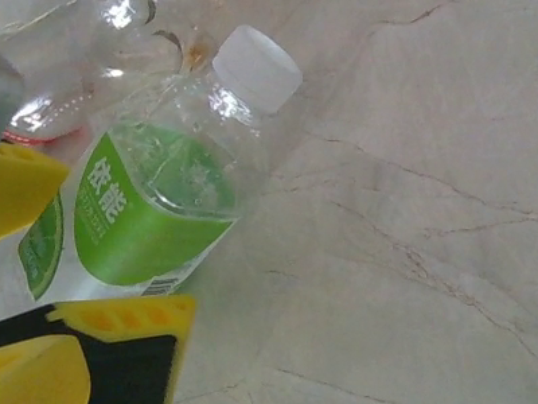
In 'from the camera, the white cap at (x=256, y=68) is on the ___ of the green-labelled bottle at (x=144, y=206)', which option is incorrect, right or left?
left
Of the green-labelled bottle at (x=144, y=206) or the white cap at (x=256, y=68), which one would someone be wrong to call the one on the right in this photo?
the green-labelled bottle
